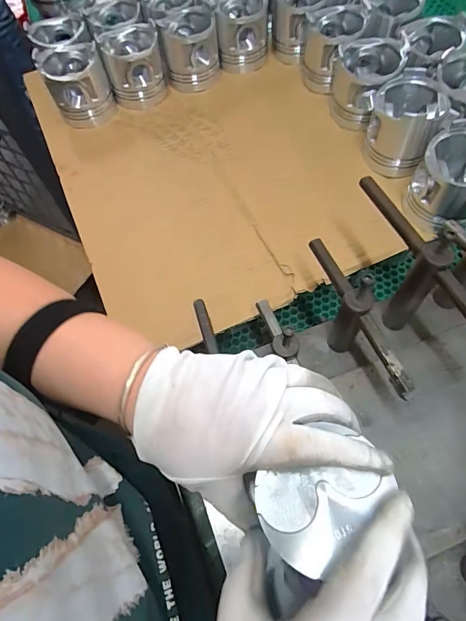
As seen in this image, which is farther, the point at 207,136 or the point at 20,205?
the point at 20,205

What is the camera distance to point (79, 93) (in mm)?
552

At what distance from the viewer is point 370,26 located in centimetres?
54.4

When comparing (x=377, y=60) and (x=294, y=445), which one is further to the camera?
(x=377, y=60)

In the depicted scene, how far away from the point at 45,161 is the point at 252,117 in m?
0.820

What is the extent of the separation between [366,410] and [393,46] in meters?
0.480

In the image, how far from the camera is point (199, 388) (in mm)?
243

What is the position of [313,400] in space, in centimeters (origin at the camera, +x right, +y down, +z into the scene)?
(5.1, 5.7, 24.1)

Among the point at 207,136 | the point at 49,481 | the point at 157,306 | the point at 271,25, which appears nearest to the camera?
the point at 49,481

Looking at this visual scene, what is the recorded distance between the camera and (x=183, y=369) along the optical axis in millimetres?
256

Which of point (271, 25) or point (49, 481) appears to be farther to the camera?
point (271, 25)

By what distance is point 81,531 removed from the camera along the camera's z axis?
169mm

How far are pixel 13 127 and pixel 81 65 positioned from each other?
61.4 cm

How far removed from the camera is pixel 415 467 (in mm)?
308

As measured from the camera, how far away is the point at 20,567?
12.5 centimetres

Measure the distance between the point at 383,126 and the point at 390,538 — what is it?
17.51 inches

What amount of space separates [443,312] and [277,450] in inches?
10.69

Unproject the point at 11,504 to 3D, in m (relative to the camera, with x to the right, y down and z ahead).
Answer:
(-0.078, 0.068, 0.135)

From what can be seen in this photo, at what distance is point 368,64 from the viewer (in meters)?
0.540

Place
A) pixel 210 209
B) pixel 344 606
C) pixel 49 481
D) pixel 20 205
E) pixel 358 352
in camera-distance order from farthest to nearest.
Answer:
pixel 20 205 → pixel 210 209 → pixel 358 352 → pixel 344 606 → pixel 49 481

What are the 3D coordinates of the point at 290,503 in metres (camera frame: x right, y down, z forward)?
(0.034, 0.113, 0.224)

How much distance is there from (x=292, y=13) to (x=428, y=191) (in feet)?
1.199

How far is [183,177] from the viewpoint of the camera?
52.5cm
